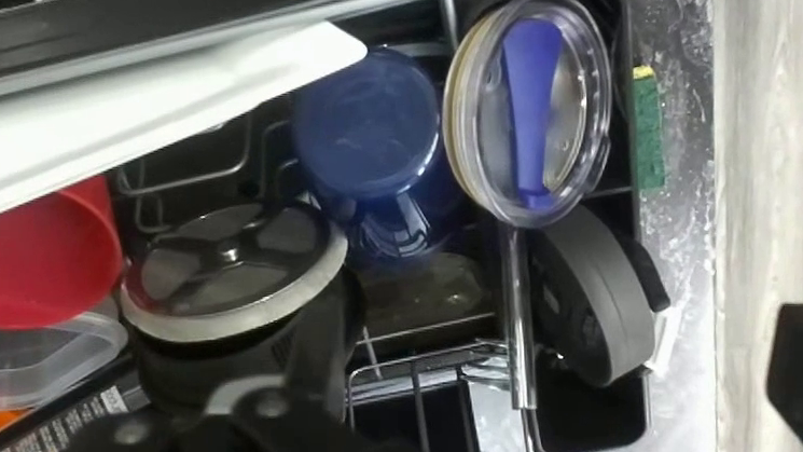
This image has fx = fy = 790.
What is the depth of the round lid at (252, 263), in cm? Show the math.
True size ≈ 9.1 cm
Endpoints: (122, 307), (342, 234)
Size in pixels = √((342 − 122)² + (307 − 234)²) = 232 px
Depth = focal length × true size / size in pixels = 790 × 9.1 / 232 = 31.0 cm
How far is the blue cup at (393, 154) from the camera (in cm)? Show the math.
True size ≈ 5.3 cm
Endpoints: (310, 188), (441, 135)
Size in pixels = √((441 − 310)² + (188 − 135)²) = 141 px
Depth = focal length × true size / size in pixels = 790 × 5.3 / 141 = 29.7 cm
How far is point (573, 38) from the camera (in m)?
0.304
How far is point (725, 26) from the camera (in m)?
1.494
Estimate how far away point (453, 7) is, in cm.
29.3
